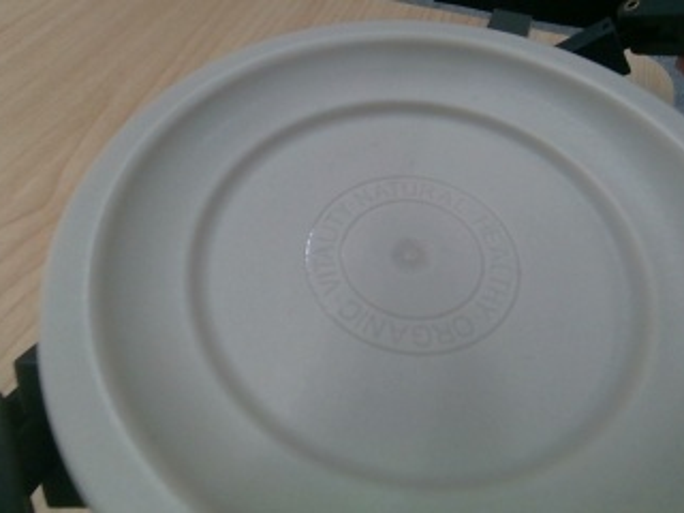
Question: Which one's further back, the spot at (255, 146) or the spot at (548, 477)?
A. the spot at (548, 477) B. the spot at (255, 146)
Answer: B. the spot at (255, 146)

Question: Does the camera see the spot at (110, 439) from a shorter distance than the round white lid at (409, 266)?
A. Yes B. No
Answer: A. Yes

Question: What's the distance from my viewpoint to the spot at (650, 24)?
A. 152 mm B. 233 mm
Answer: A. 152 mm

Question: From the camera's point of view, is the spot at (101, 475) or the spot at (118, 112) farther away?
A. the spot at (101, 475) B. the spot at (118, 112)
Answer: B. the spot at (118, 112)

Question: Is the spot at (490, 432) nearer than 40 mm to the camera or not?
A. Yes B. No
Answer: B. No

